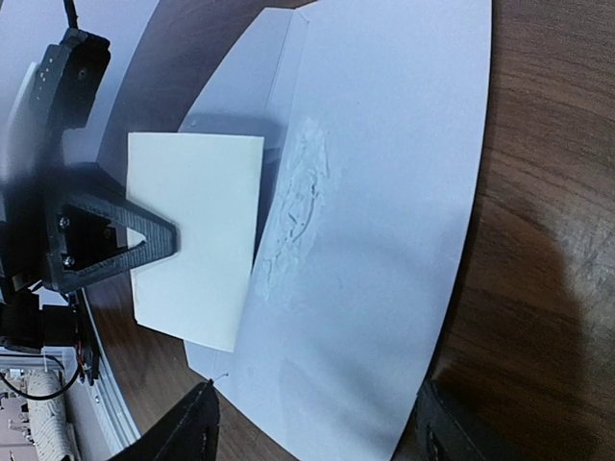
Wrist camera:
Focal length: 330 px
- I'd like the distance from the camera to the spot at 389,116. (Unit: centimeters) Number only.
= 11.4
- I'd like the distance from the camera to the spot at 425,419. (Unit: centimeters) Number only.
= 8.5
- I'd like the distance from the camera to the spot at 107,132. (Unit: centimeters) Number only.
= 43.6
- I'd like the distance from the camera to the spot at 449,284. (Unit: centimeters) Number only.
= 9.3
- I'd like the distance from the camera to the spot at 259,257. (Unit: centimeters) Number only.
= 14.7
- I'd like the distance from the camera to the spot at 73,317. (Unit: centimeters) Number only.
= 37.1
